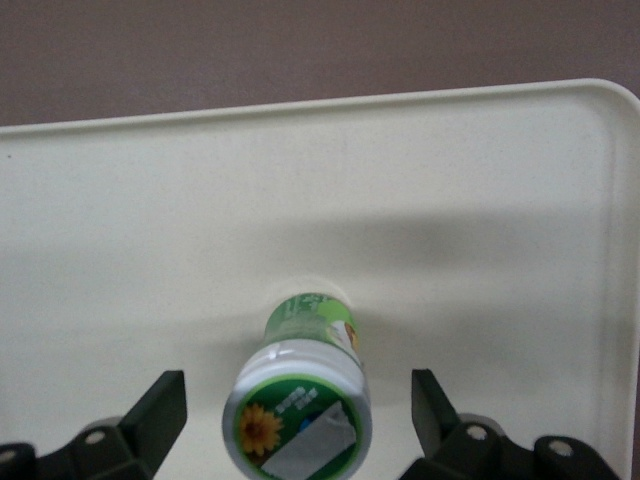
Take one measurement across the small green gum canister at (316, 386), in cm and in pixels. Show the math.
Real size ≈ 4.7 cm
Edge pixels: (234, 386), (366, 386)
Size in pixels = 366 - 234 = 132 px
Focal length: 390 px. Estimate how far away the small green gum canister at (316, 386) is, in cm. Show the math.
Distance from the camera = focal length · real size / size in pixels = 390 · 4.7 / 132 = 13.9 cm
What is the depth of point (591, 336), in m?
0.213
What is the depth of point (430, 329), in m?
0.216
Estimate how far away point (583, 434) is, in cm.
22.3
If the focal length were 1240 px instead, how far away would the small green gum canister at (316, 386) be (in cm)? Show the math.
Distance from the camera = focal length · real size / size in pixels = 1240 · 4.7 / 132 = 44.2 cm
